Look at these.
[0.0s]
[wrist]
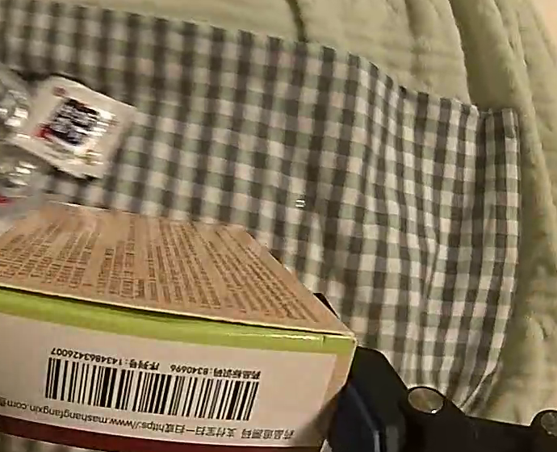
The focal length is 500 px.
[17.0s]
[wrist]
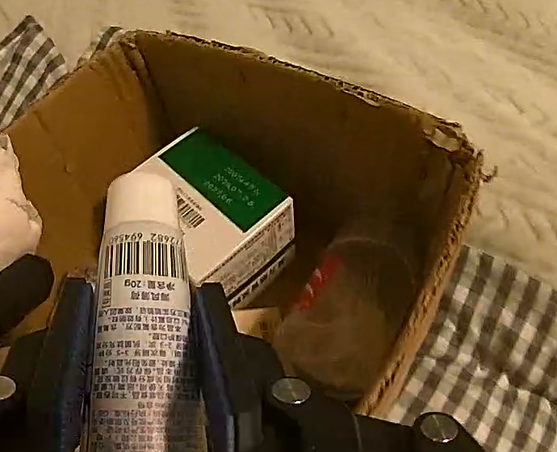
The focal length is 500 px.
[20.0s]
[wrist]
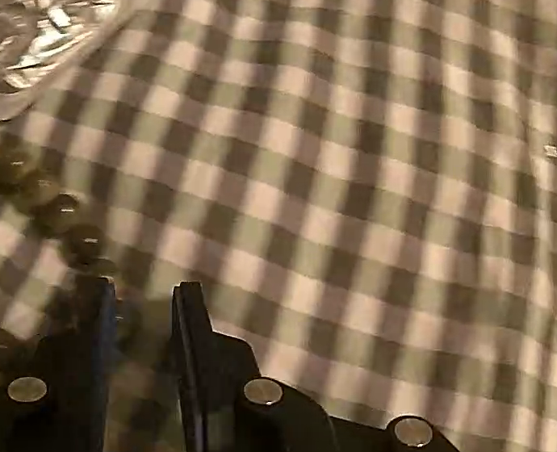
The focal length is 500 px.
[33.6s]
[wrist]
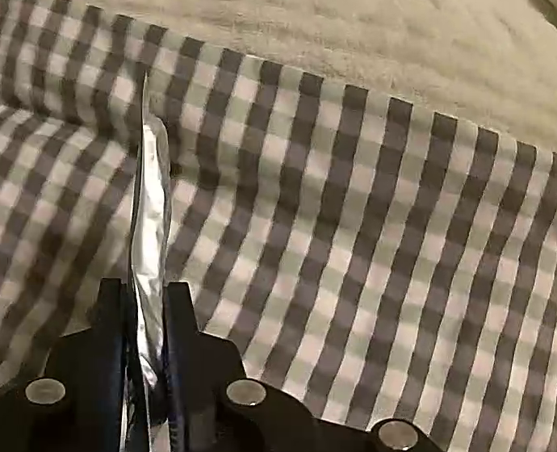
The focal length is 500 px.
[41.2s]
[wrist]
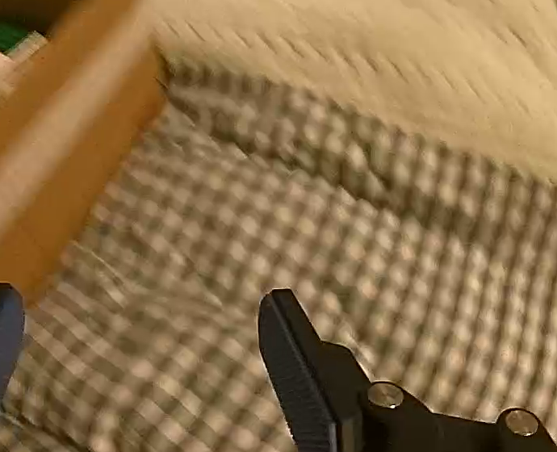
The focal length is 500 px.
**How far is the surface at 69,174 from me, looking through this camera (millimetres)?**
Around 297 mm

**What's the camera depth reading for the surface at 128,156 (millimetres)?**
Around 358 mm

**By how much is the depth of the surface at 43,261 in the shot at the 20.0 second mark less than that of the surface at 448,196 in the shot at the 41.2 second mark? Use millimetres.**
203 mm

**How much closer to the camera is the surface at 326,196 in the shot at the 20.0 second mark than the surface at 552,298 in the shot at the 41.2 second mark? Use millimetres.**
171 mm

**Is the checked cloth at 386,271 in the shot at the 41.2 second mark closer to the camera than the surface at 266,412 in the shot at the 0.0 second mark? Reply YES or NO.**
NO

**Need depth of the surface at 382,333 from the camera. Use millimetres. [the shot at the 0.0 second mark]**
Around 320 mm

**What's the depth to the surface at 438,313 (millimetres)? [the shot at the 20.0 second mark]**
Around 136 mm

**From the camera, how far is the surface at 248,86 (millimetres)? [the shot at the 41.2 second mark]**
Around 372 mm

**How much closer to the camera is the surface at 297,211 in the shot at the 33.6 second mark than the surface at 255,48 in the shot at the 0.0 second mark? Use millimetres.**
112 mm

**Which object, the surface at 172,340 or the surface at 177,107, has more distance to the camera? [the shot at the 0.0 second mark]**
The surface at 177,107

